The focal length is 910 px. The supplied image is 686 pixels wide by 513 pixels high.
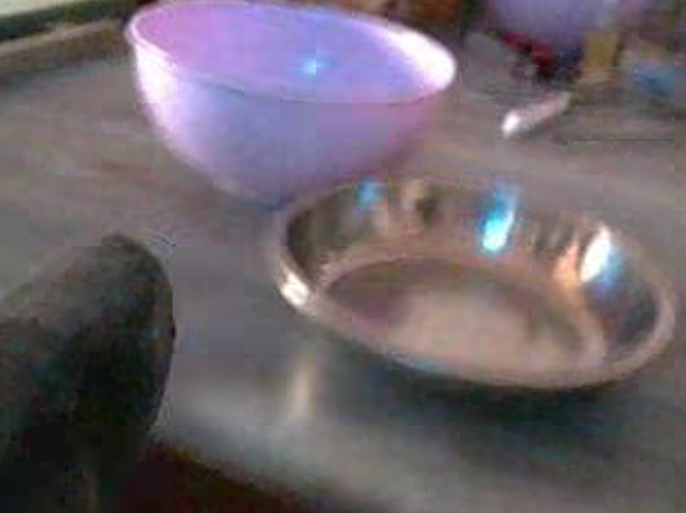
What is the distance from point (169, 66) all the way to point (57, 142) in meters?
0.09

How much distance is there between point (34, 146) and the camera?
40.3 cm

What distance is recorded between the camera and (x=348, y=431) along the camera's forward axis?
0.867ft

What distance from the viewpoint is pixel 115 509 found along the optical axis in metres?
0.08

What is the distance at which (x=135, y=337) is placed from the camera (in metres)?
0.09

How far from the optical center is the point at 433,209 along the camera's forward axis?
36.0cm

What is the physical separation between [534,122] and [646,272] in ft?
0.70

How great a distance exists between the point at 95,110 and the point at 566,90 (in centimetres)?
31.6

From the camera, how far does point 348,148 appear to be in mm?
345

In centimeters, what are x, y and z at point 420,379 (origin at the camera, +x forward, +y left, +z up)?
(27.3, -2.3, -3.7)

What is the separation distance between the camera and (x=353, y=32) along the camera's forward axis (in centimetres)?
44.4

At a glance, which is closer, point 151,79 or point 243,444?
point 243,444

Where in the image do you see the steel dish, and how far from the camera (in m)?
[471, 283], 0.341 m

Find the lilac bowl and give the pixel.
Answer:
(290, 88)

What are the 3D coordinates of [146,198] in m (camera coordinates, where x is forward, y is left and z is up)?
(0.373, 0.080, 0.024)

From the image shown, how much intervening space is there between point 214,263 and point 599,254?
14.4 centimetres

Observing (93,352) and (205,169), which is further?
(205,169)

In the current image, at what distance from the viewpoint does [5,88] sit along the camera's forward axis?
457 mm

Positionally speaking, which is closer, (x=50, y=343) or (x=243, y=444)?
(x=50, y=343)
